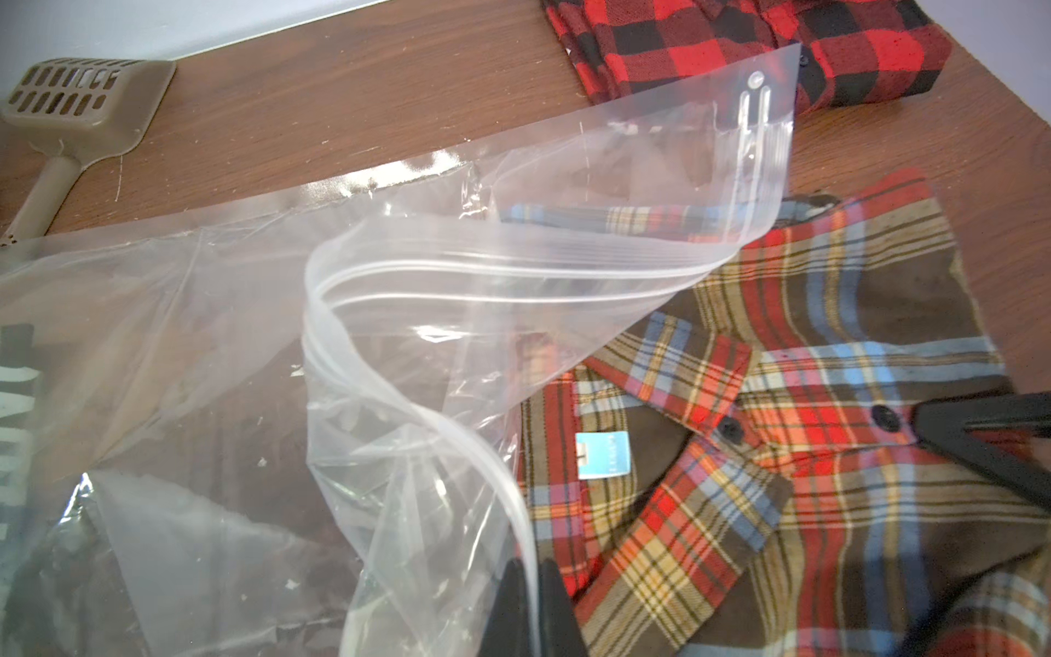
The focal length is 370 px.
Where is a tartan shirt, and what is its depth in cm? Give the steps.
Location: (877, 49)
Endpoints: (569, 56), (948, 56)
Apparent size = 948 - 569 = 379 px
True size ~ 29.5 cm
Depth = focal length * true size / apparent size = 370 * 29.5 / 379 = 28.8 cm
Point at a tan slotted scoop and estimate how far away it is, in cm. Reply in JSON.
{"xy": [89, 124], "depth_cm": 26.5}
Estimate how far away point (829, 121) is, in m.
0.307
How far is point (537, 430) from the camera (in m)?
0.190
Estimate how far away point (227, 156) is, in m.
0.290
